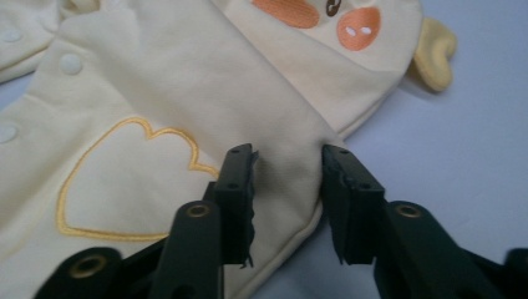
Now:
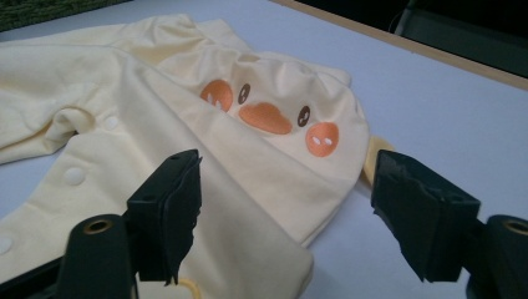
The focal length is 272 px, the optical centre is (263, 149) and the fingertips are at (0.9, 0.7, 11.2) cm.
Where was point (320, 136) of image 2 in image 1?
[355, 26]
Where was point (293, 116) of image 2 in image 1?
[320, 2]
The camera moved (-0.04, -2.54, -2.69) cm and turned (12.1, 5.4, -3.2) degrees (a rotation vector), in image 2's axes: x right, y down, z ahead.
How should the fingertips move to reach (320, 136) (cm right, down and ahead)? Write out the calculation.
Match in image 1: (355, 26)
Lens distortion: small
Corrected for the turn = (355, 26) rotated by (-12.1, -5.4, 3.2) degrees = (327, 96)
Disparity in y = 96 - 136 = -40 px
Pixels from centre = 96 - 149 = -53 px
Depth = (focal length * move down - pixels from centre * move ahead) / disparity = (272 * (-2.54) - (-53) * (-2.69)) / (-40) = (-690.88 - 142.57) / (-40) = -833.45 / (-40) = 20.8 cm
Right of the camera = (x - centre x) * depth / focal length = (320 - 263) * 20.8 / 272 = 4.4 cm
Down from the camera = (y - centre y) * depth / focal length = (136 - 149) * 20.8 / 272 = -1.0 cm
Offset = (right, down, depth) - fingertips = (4.4, -1.0, 20.8) - (0.9, 0.7, 11.2) = (3.5, -1.7, 9.6) cm
Between the fingers? no
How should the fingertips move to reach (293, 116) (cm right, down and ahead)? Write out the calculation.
Match in image 1: (320, 2)
Lens distortion: small
Corrected for the turn = (320, 2) rotated by (-12.1, -5.4, 3.2) degrees = (296, 73)
Disparity in y = 73 - 116 = -43 px
Pixels from centre = 73 - 149 = -76 px
Depth = (focal length * move down - pixels from centre * move ahead) / disparity = (272 * (-2.54) - (-76) * (-2.69)) / (-43) = (-690.88 - 204.44) / (-43) = -895.32 / (-43) = 20.8 cm
Right of the camera = (x - centre x) * depth / focal length = (293 - 263) * 20.8 / 272 = 2.3 cm
Down from the camera = (y - centre y) * depth / focal length = (116 - 149) * 20.8 / 272 = -2.5 cm
Offset = (right, down, depth) - fingertips = (2.3, -2.5, 20.8) - (0.9, 0.7, 11.2) = (1.4, -3.2, 9.6) cm
Between the fingers? no
